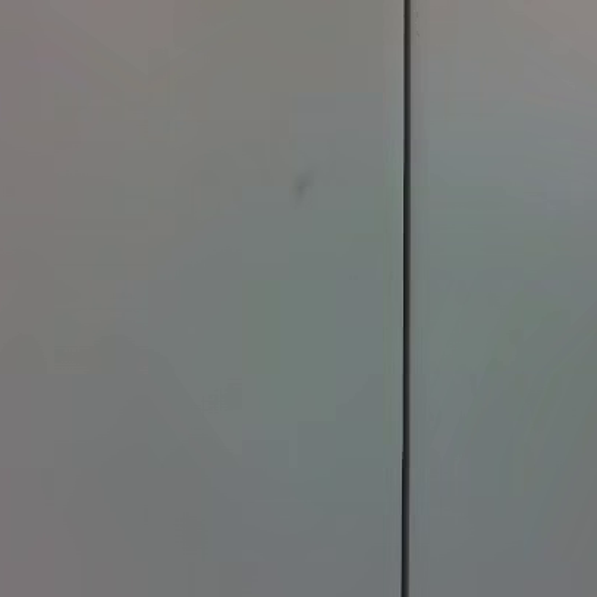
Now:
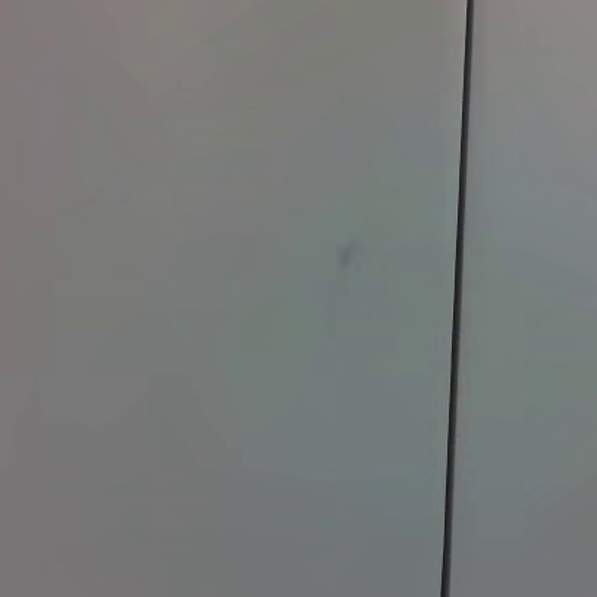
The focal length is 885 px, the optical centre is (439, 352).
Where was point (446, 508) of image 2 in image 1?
[404, 414]
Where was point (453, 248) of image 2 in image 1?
[401, 181]
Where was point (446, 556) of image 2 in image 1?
[406, 455]
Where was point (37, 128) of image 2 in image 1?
[5, 79]
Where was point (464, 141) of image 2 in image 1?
[406, 80]
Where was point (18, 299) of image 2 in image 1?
[1, 239]
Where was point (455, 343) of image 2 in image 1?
[406, 268]
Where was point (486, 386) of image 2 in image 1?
[435, 305]
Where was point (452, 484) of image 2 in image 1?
[408, 393]
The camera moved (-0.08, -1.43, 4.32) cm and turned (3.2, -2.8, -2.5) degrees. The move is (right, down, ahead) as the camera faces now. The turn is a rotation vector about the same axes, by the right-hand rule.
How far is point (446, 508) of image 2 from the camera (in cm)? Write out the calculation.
Same point in image 1: (404, 414)
Lens distortion: small
Corrected for the turn = (404, 414) rotated by (-3.2, 2.8, 2.5) degrees = (443, 463)
Shift in y = 463 - 508 = -45 px
Pixels from centre = 463 - 352 = 111 px
Depth = (focal length × move down - pixels from centre × move ahead) / shift = (885 × (-1.43) - 111 × 4.32) / (-45) = (-1265.55 - 479.52) / (-45) = -1745.07 / (-45) = 38.8 cm
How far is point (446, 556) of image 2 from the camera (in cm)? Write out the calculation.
Same point in image 1: (406, 455)
Lens distortion: small
Corrected for the turn = (406, 455) rotated by (-3.2, 2.8, 2.5) degrees = (444, 505)
Shift in y = 505 - 556 = -51 px
Pixels from centre = 505 - 352 = 153 px
Depth = (focal length × move down - pixels from centre × move ahead) / shift = (885 × (-1.43) - 153 × 4.32) / (-51) = (-1265.55 - 660.96) / (-51) = -1926.51 / (-51) = 37.8 cm
